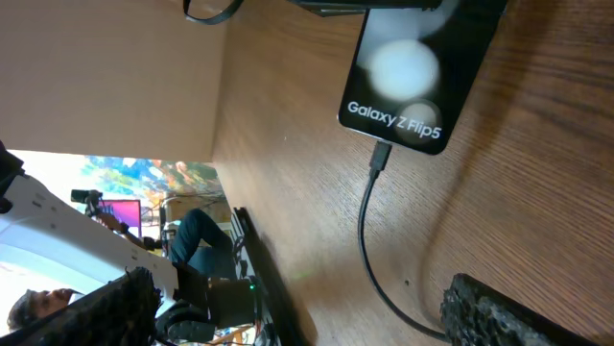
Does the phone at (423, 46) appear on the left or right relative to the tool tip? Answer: right
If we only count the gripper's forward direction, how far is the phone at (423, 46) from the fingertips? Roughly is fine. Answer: approximately 11cm
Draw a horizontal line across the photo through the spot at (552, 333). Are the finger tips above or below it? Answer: above
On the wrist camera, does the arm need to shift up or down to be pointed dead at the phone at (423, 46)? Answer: up
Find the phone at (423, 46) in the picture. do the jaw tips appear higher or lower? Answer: lower
